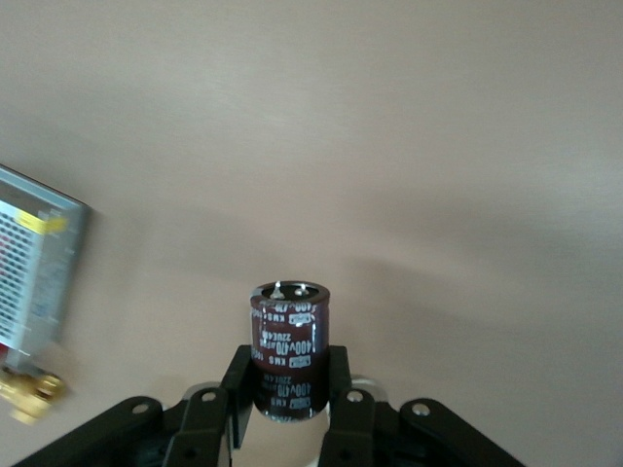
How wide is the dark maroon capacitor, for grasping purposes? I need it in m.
about 0.030 metres
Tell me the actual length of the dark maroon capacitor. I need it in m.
about 0.055 metres
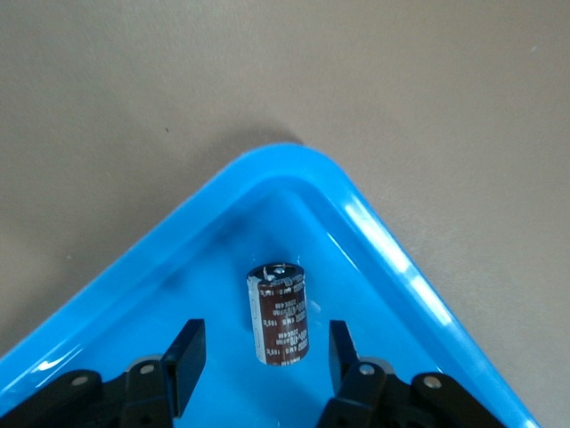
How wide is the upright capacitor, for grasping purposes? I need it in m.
about 0.028 metres
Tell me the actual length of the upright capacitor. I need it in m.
about 0.052 metres
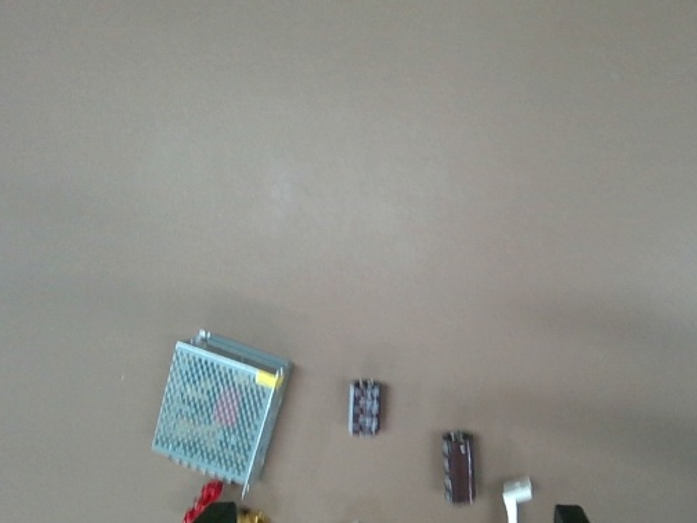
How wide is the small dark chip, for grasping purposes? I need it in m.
about 0.030 metres
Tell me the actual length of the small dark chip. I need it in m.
about 0.052 metres
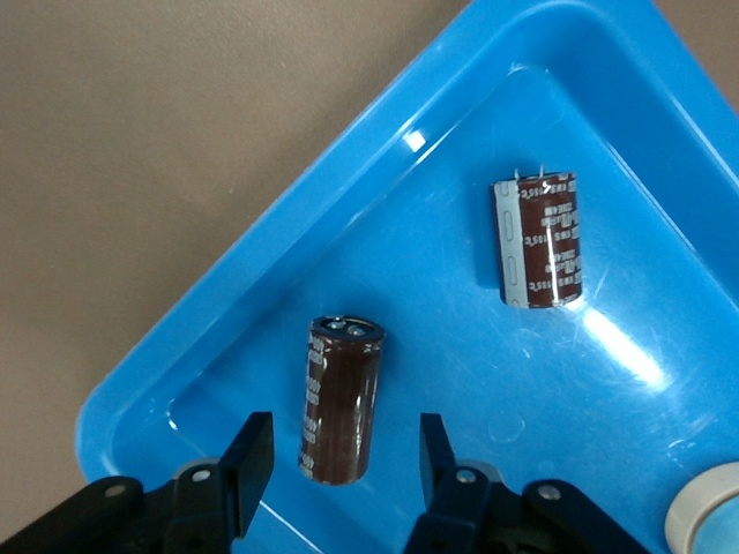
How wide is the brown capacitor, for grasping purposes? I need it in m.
about 0.027 metres
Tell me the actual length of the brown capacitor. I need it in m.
about 0.067 metres
